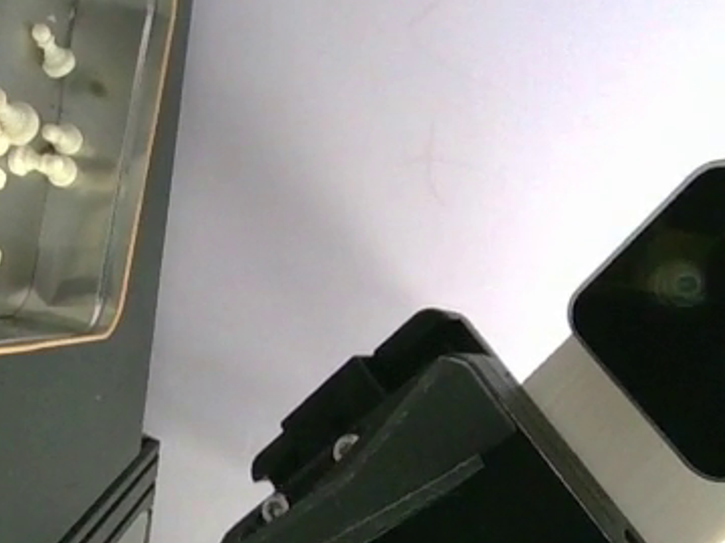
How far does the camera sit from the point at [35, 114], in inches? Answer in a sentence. The point at [35, 114] has a depth from the camera of 13.6 in.
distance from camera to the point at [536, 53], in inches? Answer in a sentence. The z-distance from the camera to the point at [536, 53] is 25.8 in.
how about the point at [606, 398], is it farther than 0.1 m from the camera Yes.
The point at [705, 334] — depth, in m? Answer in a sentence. From the lens, the point at [705, 334] is about 0.137 m away.
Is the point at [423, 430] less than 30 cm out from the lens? Yes.
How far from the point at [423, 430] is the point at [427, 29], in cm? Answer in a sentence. The vector from the point at [427, 29] to the point at [423, 430] has a length of 56.5 cm.
